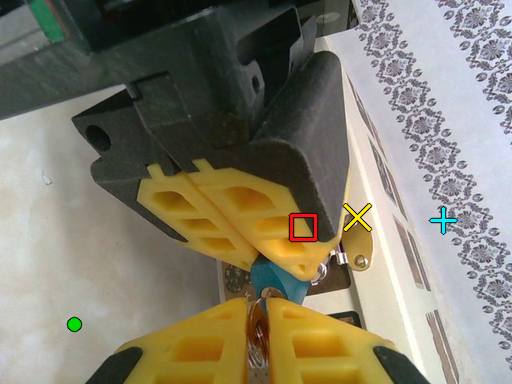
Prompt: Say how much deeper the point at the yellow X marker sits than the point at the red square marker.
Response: ~5.3 cm.

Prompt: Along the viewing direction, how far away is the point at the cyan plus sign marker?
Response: ~54.9 cm.

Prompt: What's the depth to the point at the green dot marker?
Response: ~14.3 cm.

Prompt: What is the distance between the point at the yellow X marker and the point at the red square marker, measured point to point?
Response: ~6.0 cm.

